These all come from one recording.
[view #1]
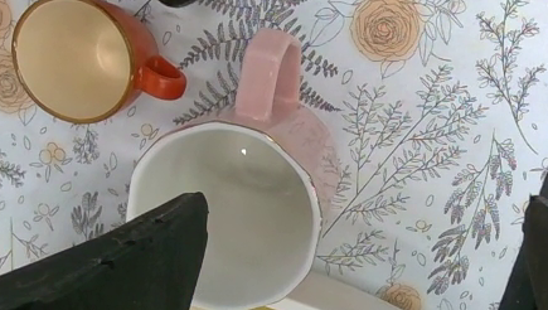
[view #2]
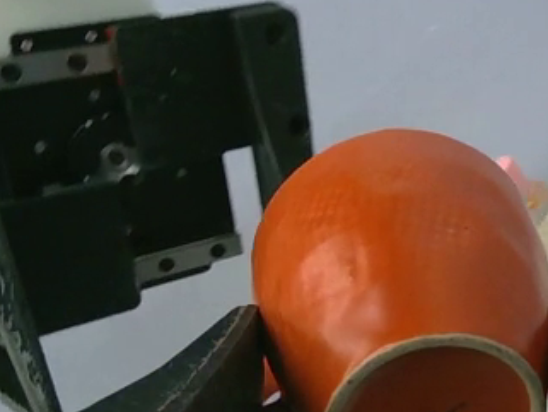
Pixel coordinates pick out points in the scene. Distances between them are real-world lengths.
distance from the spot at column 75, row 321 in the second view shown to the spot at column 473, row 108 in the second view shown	726 millimetres.
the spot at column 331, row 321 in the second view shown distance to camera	121 millimetres.
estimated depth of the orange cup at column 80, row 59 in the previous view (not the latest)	291 millimetres.
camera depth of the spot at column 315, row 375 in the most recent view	122 millimetres.
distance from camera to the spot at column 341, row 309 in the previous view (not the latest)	281 millimetres.
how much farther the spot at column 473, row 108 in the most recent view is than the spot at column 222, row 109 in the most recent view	637 millimetres.
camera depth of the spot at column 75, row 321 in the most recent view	278 millimetres.
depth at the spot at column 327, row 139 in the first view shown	318 millimetres.
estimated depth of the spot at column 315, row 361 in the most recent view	122 millimetres.
